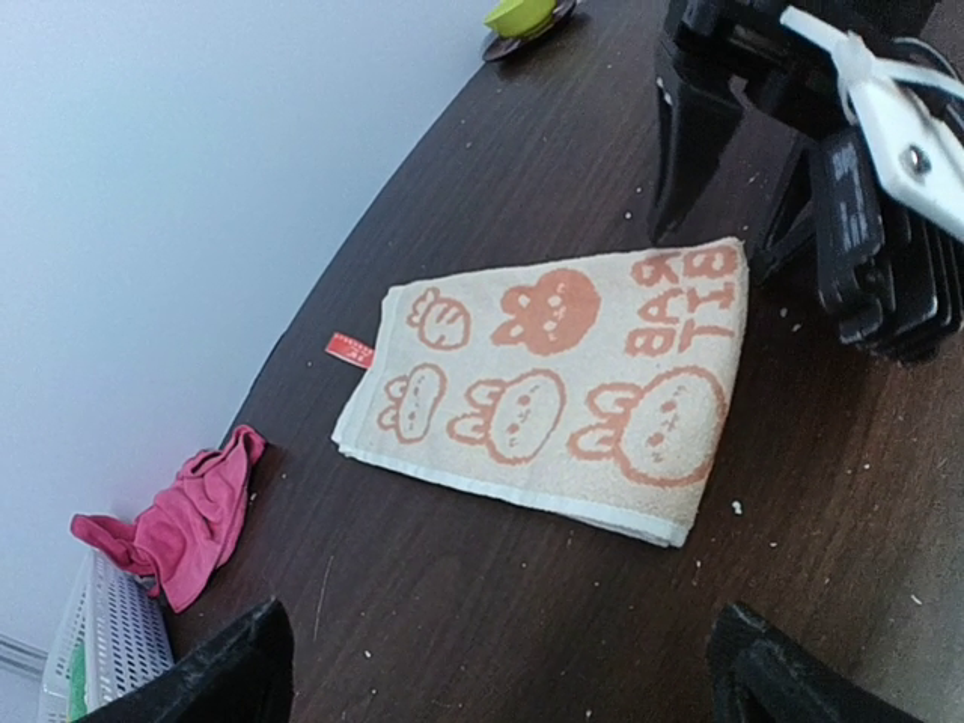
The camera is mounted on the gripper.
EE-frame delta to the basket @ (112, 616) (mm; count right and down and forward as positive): (-347, +246, +147)
